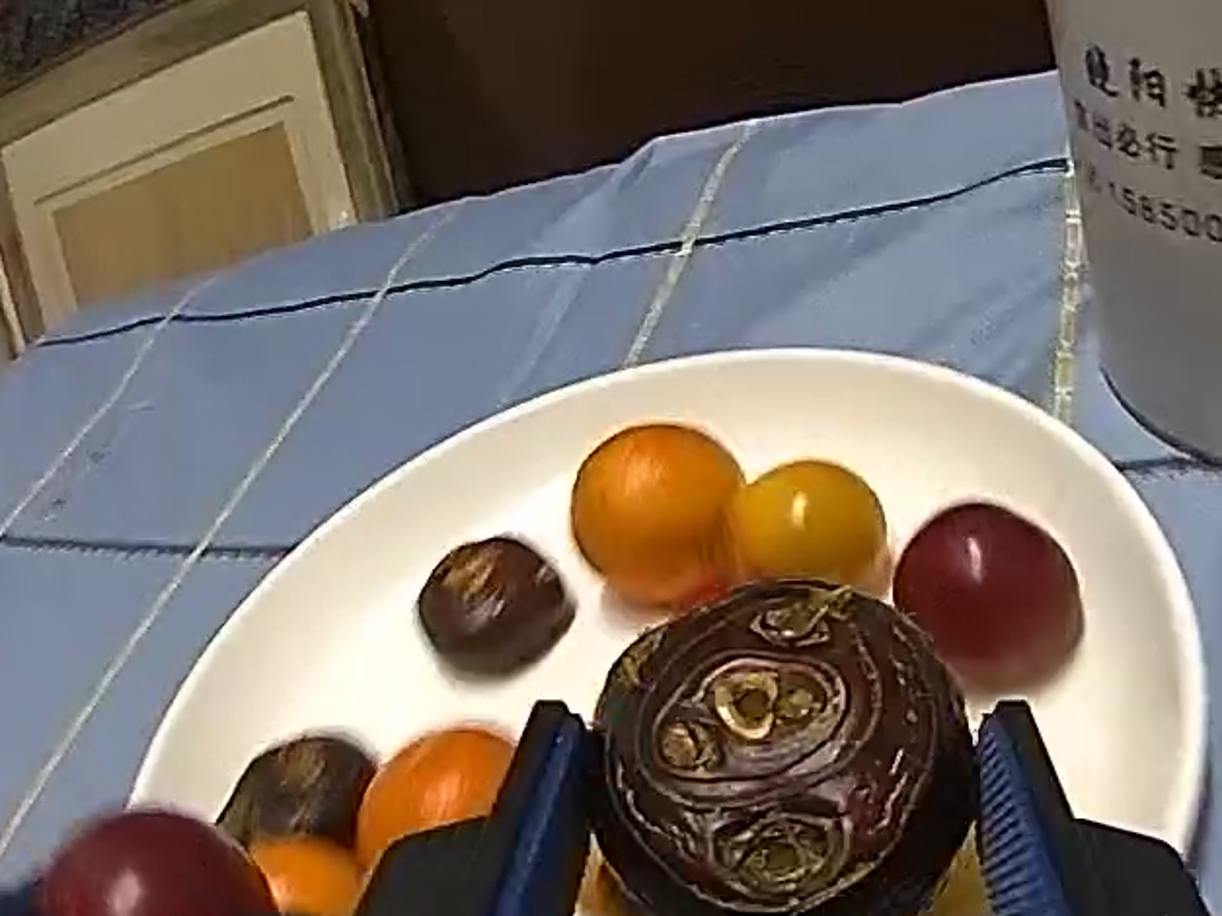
### If you were moving the white oval plate at column 328, row 648 instead, would you move it left or right, as the camera sees it, to put it dead centre?
right

### Sorting the image centre and the white oval plate at column 328, row 648 by x descending, which comes first, the object or the centre?
the centre

